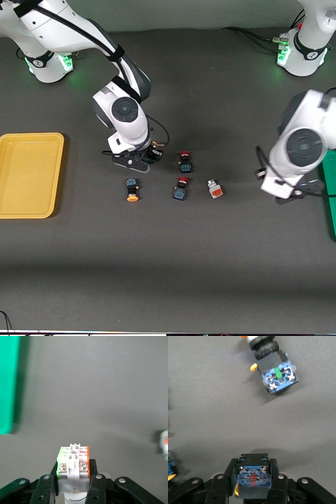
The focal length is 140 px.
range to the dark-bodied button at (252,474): 140 millimetres.
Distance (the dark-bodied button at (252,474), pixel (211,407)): 100 millimetres.
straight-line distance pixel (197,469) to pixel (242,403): 116 millimetres.
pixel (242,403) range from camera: 177 millimetres.
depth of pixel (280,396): 171 millimetres.
